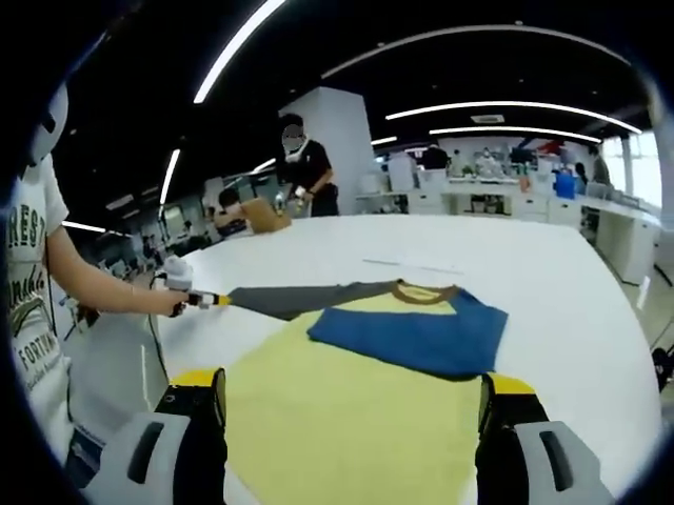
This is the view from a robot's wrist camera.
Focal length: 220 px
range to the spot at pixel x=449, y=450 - 5.7 inches
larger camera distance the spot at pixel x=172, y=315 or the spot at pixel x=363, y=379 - the spot at pixel x=172, y=315
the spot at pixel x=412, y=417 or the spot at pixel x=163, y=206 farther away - the spot at pixel x=163, y=206
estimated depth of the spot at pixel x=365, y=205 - 121.9 inches
